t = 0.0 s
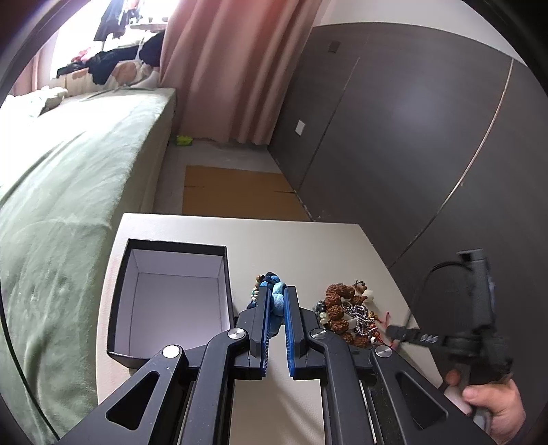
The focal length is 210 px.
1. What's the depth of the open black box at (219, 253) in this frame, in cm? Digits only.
19.6
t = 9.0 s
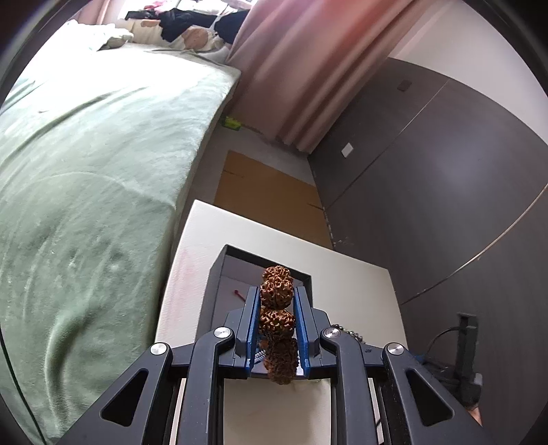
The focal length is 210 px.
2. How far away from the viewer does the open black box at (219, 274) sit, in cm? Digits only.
16.8
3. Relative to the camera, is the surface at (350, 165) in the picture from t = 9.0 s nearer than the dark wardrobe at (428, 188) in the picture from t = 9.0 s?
nope
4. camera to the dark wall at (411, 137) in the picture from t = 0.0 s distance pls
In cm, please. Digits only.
54.8
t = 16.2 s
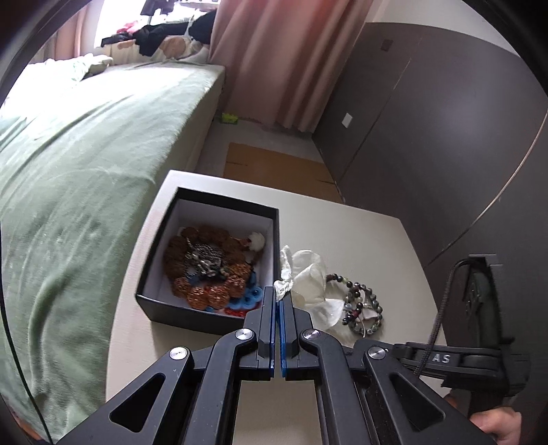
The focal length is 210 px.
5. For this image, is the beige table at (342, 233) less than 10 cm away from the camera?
nope
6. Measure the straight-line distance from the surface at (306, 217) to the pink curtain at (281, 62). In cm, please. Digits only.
130.6
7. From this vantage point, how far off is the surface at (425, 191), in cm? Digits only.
60.4
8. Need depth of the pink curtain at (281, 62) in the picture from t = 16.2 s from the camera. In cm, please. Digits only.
100.2
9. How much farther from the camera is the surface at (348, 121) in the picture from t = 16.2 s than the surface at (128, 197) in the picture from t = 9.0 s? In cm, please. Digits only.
86.7
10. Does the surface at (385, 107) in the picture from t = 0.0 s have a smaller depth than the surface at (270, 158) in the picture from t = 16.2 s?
yep
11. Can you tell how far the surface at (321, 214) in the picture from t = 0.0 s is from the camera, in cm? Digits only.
103.7
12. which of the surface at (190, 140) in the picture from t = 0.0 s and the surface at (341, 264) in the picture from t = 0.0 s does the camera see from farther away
surface at (190, 140) in the picture from t = 0.0 s
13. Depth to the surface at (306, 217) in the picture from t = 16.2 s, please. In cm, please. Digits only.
29.3
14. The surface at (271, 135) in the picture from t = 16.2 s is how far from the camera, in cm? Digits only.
139.0
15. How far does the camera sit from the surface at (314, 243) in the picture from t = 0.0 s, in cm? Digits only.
33.1
